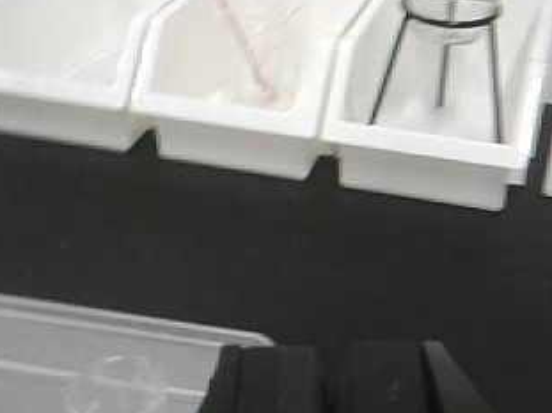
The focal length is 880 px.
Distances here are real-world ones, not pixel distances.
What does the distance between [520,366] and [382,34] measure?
0.316 meters

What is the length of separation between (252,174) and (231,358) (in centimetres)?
59.2

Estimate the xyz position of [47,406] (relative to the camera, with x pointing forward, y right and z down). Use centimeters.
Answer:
(49.1, -12.3, 10.9)

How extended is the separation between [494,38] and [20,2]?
408 millimetres

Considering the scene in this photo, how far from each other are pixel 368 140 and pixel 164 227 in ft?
0.531

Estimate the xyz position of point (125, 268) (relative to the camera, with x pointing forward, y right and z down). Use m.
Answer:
(0.603, -0.101, 0.042)

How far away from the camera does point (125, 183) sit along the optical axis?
0.697m

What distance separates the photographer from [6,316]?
1.829 feet

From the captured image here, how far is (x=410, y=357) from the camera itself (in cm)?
11.1

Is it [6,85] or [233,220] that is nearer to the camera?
[233,220]

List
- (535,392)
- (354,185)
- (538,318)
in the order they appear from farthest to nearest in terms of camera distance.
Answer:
1. (354,185)
2. (538,318)
3. (535,392)

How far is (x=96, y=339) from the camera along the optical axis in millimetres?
536

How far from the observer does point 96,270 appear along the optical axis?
0.602 metres

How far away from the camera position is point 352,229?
0.640 metres

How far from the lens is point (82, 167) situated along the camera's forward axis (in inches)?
28.33

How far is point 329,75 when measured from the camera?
2.164 ft

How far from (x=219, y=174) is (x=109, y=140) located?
0.103 metres

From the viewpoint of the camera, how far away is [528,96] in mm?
619

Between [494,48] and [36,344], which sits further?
[494,48]

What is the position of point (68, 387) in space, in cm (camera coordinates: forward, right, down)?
(50.2, -11.5, 10.1)

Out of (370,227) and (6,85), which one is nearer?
(370,227)

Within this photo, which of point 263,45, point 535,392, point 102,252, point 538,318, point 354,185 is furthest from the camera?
point 263,45

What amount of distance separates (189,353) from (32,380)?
0.286 feet
